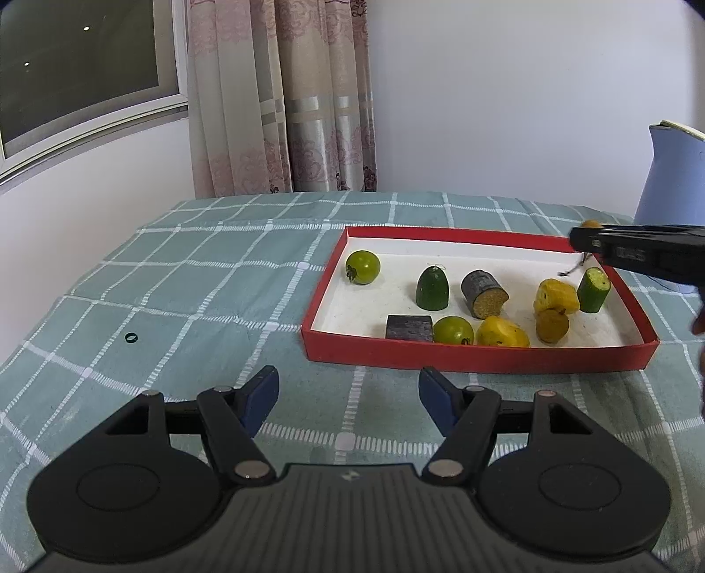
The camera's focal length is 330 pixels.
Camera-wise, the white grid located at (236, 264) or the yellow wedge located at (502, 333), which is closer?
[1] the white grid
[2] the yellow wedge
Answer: [2]
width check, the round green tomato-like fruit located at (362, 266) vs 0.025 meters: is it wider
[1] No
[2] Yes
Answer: [2]
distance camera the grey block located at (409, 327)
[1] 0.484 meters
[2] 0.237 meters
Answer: [2]
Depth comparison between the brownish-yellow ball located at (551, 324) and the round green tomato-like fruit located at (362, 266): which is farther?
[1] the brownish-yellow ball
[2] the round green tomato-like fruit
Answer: [2]
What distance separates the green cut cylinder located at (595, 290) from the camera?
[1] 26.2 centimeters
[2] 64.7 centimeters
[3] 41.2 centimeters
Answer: [1]
